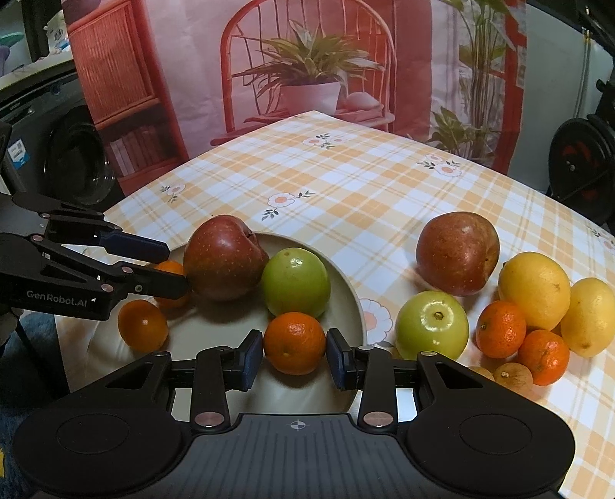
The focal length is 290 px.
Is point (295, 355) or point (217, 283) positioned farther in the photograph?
point (217, 283)

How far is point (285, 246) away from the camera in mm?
224

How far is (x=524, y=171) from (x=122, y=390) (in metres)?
1.62

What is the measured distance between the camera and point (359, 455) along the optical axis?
0.146ft

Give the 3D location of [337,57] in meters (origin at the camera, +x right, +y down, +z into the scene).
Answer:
(0.096, -0.478, 0.517)

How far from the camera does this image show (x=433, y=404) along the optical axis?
57mm

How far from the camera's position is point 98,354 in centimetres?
17.0

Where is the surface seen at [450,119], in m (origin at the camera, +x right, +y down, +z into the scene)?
(0.441, -0.422, 0.646)

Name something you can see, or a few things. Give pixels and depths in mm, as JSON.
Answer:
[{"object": "beige plate", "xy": [346, 284], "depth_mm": 184}, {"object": "red apple", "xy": [223, 256], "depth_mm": 178}, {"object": "green apple", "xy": [296, 286], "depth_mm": 169}]

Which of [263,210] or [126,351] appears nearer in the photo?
[126,351]

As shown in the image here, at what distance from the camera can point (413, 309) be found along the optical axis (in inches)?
6.06

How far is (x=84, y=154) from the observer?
0.84 meters

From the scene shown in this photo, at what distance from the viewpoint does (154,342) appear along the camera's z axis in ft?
0.58

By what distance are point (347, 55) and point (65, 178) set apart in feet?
3.26

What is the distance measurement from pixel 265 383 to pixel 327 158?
0.32 m

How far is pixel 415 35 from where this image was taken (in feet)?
1.56

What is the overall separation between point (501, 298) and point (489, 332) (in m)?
0.04

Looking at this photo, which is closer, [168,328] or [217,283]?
[217,283]
